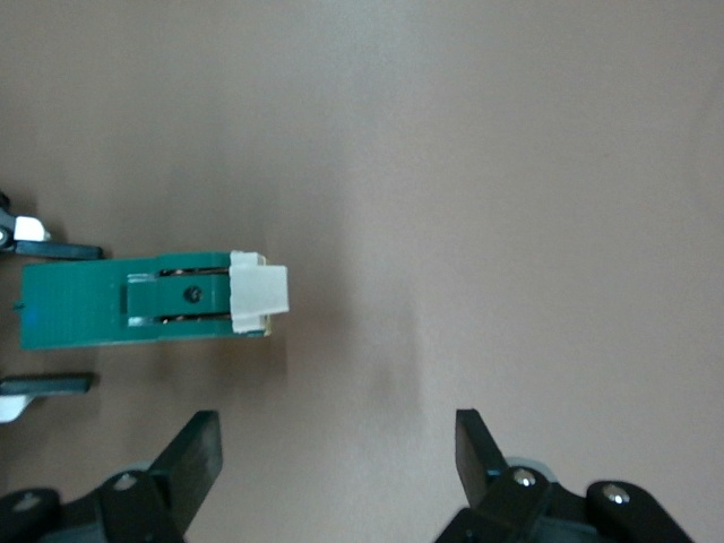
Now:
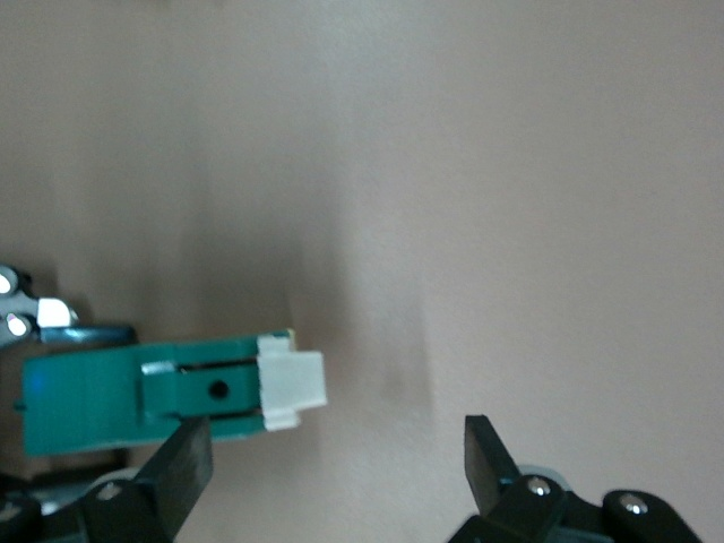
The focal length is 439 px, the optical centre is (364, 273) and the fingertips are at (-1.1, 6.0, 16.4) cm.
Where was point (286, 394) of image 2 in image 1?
[253, 301]
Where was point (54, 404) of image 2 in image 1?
[48, 305]
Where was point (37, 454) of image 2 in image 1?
[32, 348]
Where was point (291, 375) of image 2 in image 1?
[258, 284]
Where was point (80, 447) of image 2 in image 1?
[70, 344]
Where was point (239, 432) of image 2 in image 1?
[210, 333]
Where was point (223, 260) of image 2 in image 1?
[207, 196]
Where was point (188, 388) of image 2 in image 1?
[166, 293]
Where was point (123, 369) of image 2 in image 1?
[111, 277]
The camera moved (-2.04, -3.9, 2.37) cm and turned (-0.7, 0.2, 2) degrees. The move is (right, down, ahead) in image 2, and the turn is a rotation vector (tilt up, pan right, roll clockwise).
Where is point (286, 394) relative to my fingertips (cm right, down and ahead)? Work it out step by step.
In image 1: (253, 301)
Lens distortion: small
With the camera's turn undone = (253, 301) rotated by (0.7, -0.2, -2) degrees = (252, 300)
Parallax in y = 300 − 394 = -94 px
Pixels from centre = 300 − 273 = 27 px
Depth = (focal length × move down − pixels from centre × move ahead) / parallax = (439 × (-3.9) − 27 × 2.37) / (-94) = (-1712.1 − 63.99) / (-94) = -1776.09 / (-94) = 18.9 cm
Right of the camera = (x − centre x) × depth / focal length = (286 − 364) × 18.9 / 439 = -3.4 cm
Down from the camera = (y − centre y) × depth / focal length = (394 − 273) × 18.9 / 439 = 5.2 cm
From the fingertips = (right, down, depth) − fingertips = (-3.4, 5.2, 18.9) − (-1.1, 6.0, 16.4) = (-2.3, -0.8, 2.5) cm
Between the fingers? no
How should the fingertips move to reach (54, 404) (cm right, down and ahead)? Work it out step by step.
In image 1: (48, 305)
Lens distortion: small
With the camera's turn undone = (48, 305) rotated by (0.7, -0.2, -2) degrees = (47, 311)
Parallax in y = 311 − 404 = -93 px
Pixels from centre = 311 − 273 = 38 px
Depth = (focal length × move down − pixels from centre × move ahead) / parallax = (439 × (-3.9) − 38 × 2.37) / (-93) = (-1712.1 − 90.06) / (-93) = -1802.16 / (-93) = 19.4 cm
Right of the camera ≈ -13.9 cm
Down from the camera ≈ 5.9 cm
From the fingertips = (right, down, depth) − fingertips = (-13.9, 5.9, 19.4) − (-1.1, 6.0, 16.4) = (-12.8, -0.1, 3.0) cm
Between the fingers? no
